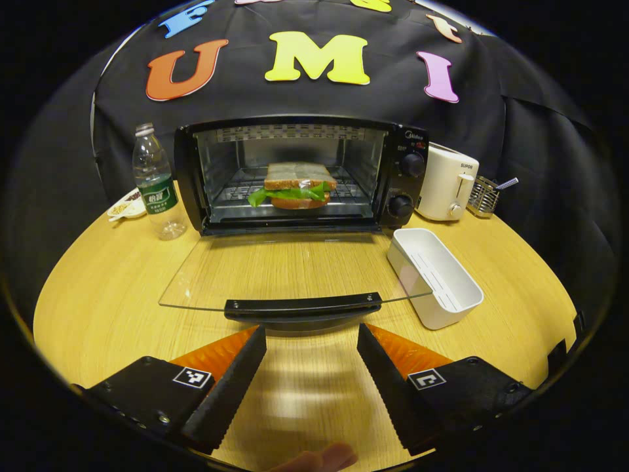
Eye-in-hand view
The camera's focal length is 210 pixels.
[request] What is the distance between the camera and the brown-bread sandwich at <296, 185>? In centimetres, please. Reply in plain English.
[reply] About 27.3 cm.
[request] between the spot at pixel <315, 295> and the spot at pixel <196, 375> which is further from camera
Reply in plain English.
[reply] The spot at pixel <315, 295> is deeper.
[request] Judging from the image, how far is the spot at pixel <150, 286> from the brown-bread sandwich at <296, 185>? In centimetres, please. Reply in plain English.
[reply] Approximately 25.5 cm.
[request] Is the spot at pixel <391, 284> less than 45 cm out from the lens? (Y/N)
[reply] Y.
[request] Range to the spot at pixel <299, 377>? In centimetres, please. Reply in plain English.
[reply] Looks like 14.1 cm.
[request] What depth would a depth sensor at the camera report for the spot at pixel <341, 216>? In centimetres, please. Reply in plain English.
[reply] Roughly 30.2 cm from the viewpoint.
